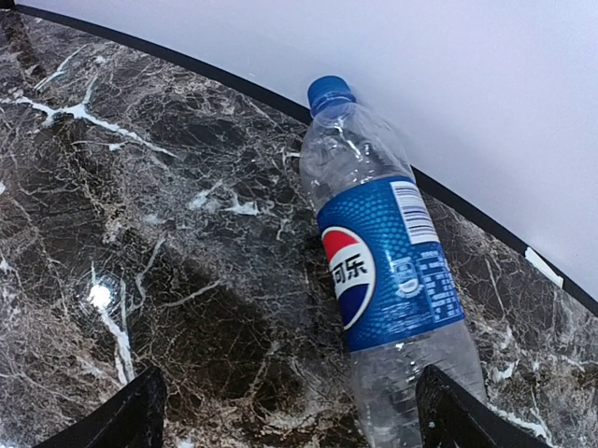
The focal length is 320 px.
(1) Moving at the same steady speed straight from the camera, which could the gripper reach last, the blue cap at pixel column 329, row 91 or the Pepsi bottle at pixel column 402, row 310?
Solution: the blue cap
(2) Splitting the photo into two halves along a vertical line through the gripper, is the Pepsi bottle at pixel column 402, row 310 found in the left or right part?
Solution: right
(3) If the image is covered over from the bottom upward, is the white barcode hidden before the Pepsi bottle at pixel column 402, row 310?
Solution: no
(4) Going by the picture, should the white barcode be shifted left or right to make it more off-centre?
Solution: right
